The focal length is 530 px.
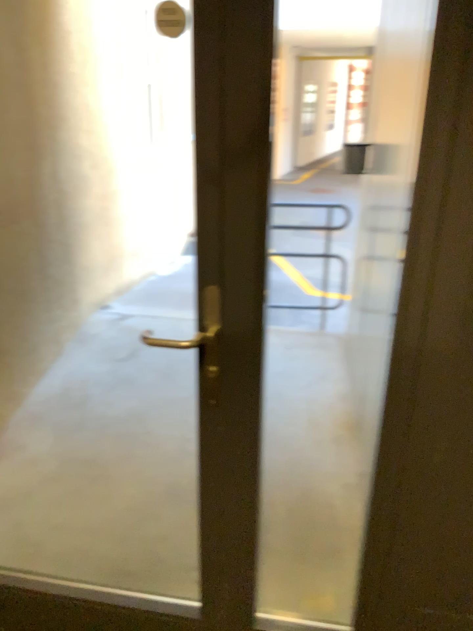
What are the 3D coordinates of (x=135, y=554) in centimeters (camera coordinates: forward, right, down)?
(189, -36, 87)

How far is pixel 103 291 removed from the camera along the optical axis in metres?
3.91

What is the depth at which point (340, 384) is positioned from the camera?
2807 millimetres

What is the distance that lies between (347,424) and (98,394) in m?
1.33

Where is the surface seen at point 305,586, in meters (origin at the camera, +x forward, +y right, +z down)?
(1.73, 0.23, 0.91)

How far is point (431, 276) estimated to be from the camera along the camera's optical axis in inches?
39.8

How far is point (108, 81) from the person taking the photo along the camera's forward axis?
3.27 metres

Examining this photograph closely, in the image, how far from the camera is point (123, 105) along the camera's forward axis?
325cm

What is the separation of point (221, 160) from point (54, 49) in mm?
2930

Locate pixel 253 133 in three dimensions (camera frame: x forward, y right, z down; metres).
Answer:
(0.97, 0.03, -0.32)

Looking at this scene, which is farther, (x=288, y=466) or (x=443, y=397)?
(x=288, y=466)

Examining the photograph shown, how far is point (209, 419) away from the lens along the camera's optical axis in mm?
1214

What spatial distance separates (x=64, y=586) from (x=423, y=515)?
1.04m

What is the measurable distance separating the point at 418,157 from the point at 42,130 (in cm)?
274

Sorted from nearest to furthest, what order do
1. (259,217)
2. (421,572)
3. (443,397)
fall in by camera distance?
1. (259,217)
2. (443,397)
3. (421,572)

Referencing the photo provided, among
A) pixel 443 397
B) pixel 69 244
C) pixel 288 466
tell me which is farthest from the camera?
pixel 69 244

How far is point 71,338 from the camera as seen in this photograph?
3.57 meters

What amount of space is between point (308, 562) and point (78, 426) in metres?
1.32

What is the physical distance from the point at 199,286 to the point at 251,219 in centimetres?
18

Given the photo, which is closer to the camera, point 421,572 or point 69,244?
point 421,572

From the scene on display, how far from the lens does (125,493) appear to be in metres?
2.19

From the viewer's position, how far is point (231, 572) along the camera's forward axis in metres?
1.37

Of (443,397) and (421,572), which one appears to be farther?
(421,572)
